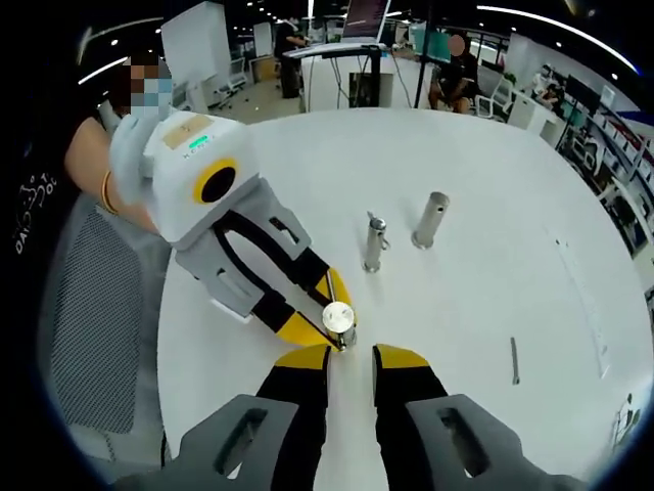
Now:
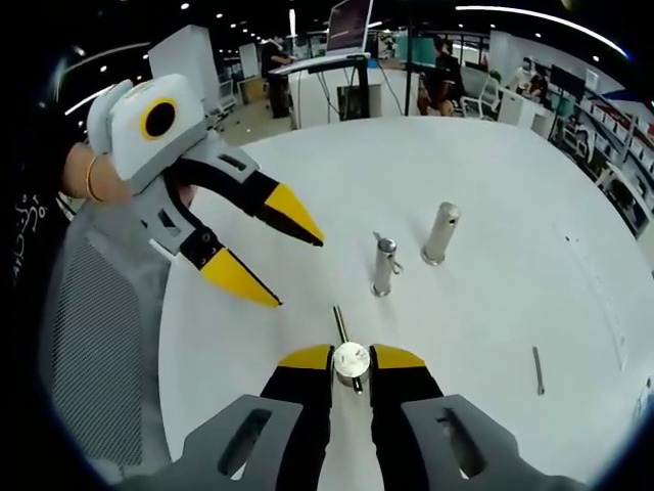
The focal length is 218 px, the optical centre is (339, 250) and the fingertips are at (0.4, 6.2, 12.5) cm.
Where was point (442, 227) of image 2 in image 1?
[431, 214]
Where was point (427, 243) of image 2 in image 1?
[418, 228]
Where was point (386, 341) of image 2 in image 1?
[374, 315]
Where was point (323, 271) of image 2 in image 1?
[316, 244]
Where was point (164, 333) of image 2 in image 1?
[164, 305]
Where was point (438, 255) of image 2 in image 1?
[427, 240]
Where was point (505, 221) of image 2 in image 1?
[496, 217]
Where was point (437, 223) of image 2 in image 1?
[428, 210]
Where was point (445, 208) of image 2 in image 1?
[435, 197]
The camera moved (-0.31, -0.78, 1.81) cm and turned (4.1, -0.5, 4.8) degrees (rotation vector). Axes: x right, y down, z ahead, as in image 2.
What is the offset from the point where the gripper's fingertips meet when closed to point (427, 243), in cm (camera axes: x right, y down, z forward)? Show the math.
In image 1: (418, 228)
Lens distortion: small
With the camera's turn undone = (418, 228) rotated by (-4.1, 0.5, -4.8) degrees = (418, 237)
Parallax in x = 418 − 427 = -9 px, too small to triangulate
Estimated depth ≈ 20.2 cm
Right of the camera ≈ 8.6 cm
Down from the camera ≈ -0.6 cm
Offset = (right, down, depth) − fingertips = (8.6, -0.6, 20.2) − (0.4, 6.2, 12.5) = (8.2, -6.8, 7.7) cm
Would closing now pinch that exact spot? no
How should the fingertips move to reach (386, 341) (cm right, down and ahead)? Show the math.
In image 1: (374, 315)
Lens distortion: too large to triangulate
Estimated depth ≈ 16.5 cm
Right of the camera ≈ 3.9 cm
Down from the camera ≈ 7.5 cm
Offset = (right, down, depth) − fingertips = (3.9, 7.5, 16.5) − (0.4, 6.2, 12.5) = (3.5, 1.3, 4.0) cm
Would closing now pinch that exact spot? no
